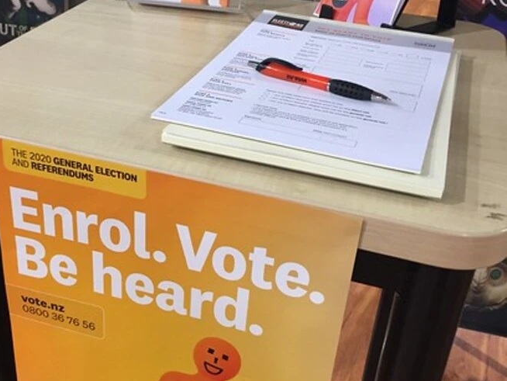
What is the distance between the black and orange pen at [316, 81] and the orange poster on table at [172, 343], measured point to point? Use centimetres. about 24.5 cm
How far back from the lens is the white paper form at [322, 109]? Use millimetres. about 852 mm
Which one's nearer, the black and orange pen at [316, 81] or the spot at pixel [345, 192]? the spot at pixel [345, 192]
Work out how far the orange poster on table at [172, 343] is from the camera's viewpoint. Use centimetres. about 86.6 cm
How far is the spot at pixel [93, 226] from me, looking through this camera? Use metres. about 0.833 m
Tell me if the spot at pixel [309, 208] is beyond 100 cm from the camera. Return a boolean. false
